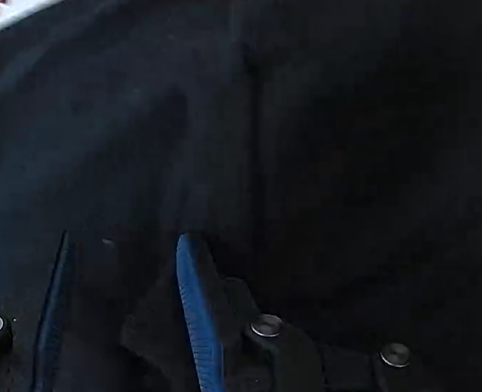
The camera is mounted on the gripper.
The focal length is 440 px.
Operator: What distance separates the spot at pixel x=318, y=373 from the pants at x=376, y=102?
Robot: about 8.0 centimeters
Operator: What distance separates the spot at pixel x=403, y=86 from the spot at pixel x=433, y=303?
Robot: about 6.1 centimeters
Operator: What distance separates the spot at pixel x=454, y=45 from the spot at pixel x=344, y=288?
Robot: about 7.8 centimeters
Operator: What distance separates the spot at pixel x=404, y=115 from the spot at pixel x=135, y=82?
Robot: about 9.5 centimeters
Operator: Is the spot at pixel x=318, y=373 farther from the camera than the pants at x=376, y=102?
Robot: no
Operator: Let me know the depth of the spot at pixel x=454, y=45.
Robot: about 11.7 centimeters
